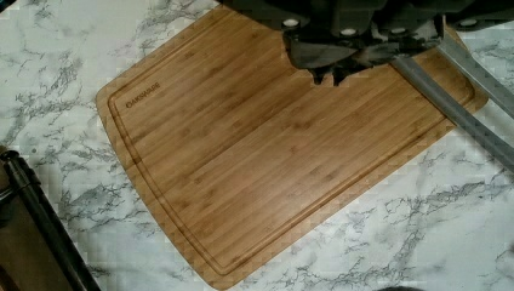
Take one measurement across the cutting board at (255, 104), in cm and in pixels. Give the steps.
Real span ≈ 29.3 cm
Edges: (196, 21), (332, 212)
Span in pixels = √((332 − 196)² + (212 − 21)²) = 234 px
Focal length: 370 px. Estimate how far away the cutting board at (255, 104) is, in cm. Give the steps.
Depth = focal length × real span ÷ span in pixels = 370 × 29.3 ÷ 234 = 46.3 cm
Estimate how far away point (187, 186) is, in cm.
44.9
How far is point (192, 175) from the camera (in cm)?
45.0
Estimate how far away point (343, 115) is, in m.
0.447
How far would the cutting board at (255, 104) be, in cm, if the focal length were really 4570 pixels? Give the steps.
Depth = focal length × real span ÷ span in pixels = 4570 × 29.3 ÷ 234 = 572.2 cm
